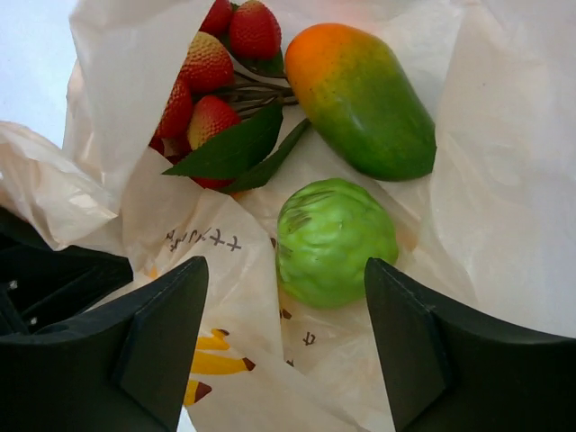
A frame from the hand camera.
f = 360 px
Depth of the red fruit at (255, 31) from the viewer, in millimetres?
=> 230 mm
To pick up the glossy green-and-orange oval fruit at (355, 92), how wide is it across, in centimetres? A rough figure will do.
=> 6 cm
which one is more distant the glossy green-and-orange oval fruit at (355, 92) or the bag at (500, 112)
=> the bag
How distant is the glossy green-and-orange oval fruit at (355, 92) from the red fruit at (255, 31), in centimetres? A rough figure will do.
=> 8 cm
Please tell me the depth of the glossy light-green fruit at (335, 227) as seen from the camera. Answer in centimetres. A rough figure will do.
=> 20 cm
